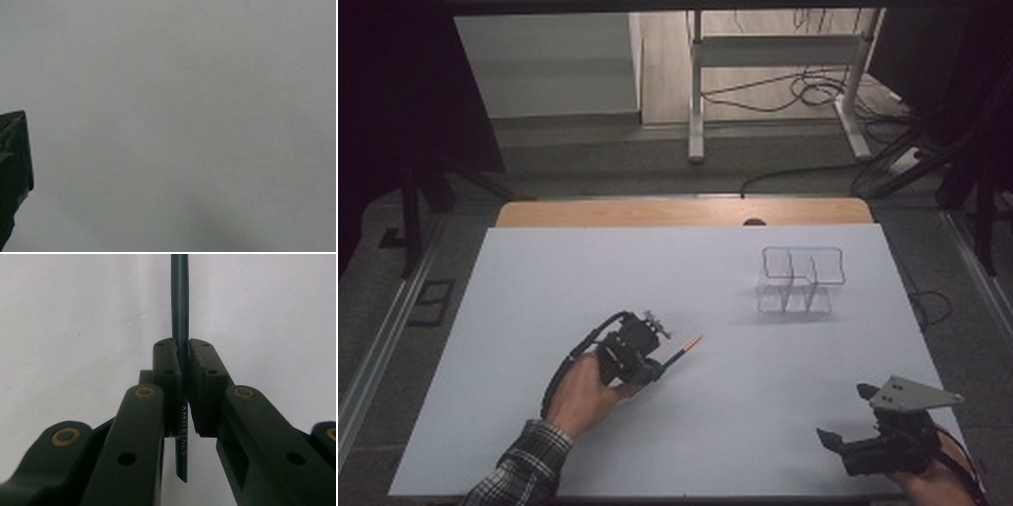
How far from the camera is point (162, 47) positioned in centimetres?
20.3

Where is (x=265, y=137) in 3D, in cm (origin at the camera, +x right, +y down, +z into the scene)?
(4.8, 0.6, 17.3)

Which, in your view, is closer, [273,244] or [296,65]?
[273,244]

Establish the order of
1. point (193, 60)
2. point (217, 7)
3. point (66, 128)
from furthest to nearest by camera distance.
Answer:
1. point (217, 7)
2. point (193, 60)
3. point (66, 128)

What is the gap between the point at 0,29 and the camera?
0.211 metres

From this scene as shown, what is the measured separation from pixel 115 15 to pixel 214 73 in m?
0.074

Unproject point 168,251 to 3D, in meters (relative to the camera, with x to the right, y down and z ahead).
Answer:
(0.000, 0.052, 0.148)

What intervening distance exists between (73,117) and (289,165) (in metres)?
0.109

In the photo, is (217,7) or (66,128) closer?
(66,128)

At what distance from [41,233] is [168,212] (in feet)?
0.182

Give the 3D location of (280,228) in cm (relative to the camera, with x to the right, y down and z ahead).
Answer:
(4.8, 4.3, 15.2)

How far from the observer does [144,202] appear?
0.158 metres

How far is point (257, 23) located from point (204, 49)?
39 millimetres

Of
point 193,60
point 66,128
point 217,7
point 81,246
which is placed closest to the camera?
point 81,246

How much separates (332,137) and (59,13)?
0.173 m

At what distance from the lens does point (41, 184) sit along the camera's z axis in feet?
0.531

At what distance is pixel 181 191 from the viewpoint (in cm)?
16.1

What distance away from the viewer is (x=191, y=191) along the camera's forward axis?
16.1 cm

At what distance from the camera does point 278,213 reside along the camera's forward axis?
0.510 feet

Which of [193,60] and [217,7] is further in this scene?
[217,7]

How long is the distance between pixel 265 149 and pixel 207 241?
52 millimetres

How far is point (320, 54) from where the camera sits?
0.199m

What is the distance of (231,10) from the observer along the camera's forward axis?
0.711 ft
